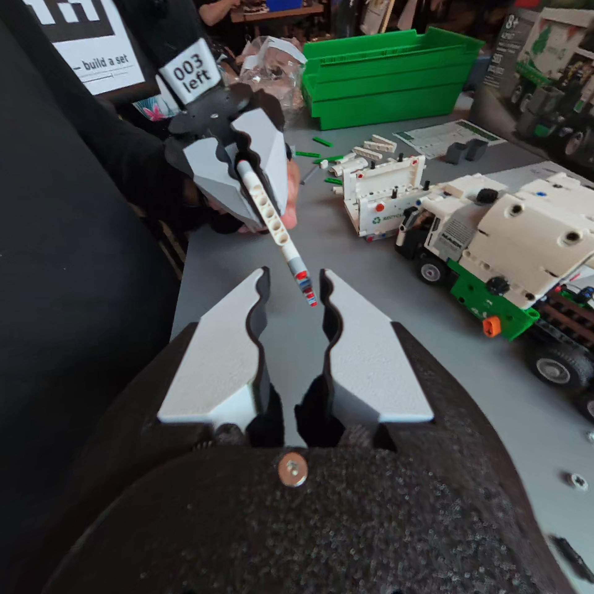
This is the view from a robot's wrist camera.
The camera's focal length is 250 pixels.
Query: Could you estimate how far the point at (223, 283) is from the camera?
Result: Roughly 267 millimeters
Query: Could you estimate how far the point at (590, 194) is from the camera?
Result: Roughly 155 millimeters
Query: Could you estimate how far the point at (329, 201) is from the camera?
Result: Roughly 347 millimeters
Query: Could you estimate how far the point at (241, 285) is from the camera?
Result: Roughly 116 millimeters
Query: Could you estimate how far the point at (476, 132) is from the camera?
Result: Roughly 439 millimeters
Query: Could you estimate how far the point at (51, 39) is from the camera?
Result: Roughly 372 millimeters
